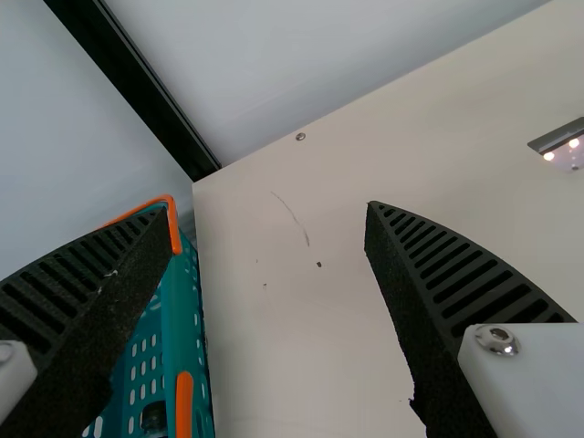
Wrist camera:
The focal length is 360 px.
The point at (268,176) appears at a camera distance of 45 centimeters.
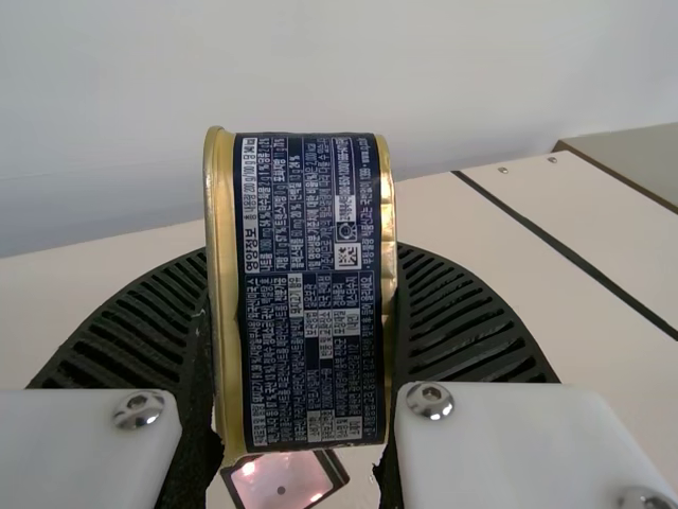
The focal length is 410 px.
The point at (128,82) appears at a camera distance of 31 centimeters.
